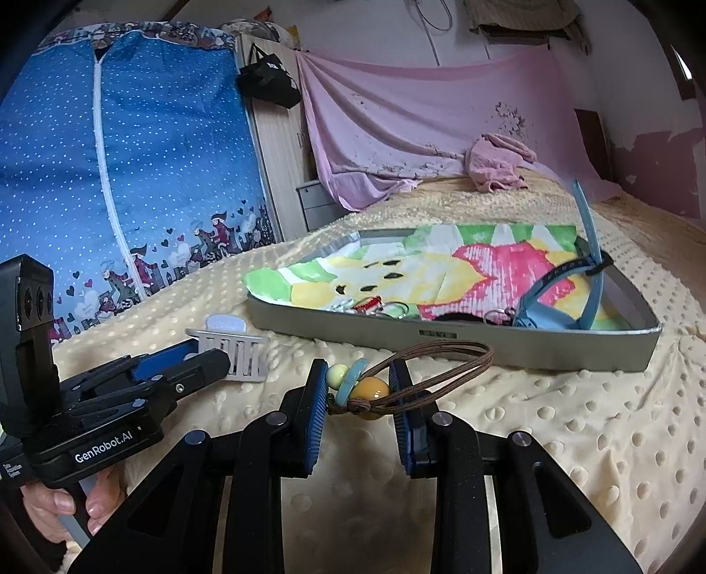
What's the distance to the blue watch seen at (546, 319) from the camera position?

Approximately 5.7 inches.

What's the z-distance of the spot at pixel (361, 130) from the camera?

Approximately 53.7 inches.

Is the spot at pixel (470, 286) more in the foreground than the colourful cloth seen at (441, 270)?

Yep.

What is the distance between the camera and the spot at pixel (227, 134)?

Approximately 36.1 inches.

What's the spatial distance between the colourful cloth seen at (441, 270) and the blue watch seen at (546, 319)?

Approximately 6.7 inches.

